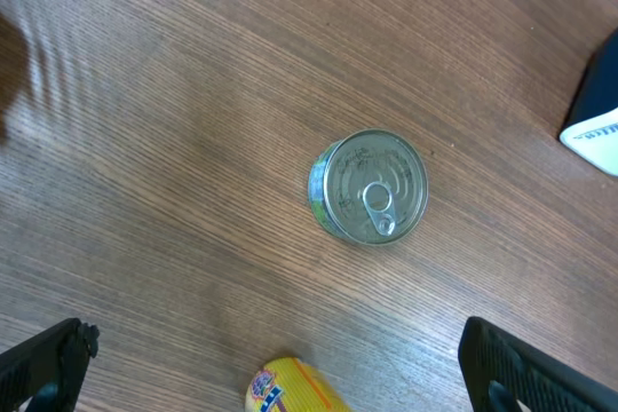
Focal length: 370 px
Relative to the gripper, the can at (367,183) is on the right.
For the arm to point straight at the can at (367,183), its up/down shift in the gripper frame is 0.021 metres down.
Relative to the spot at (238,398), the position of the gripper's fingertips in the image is higher.
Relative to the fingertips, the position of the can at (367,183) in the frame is higher.
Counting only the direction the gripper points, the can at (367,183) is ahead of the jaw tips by 0.153 metres.
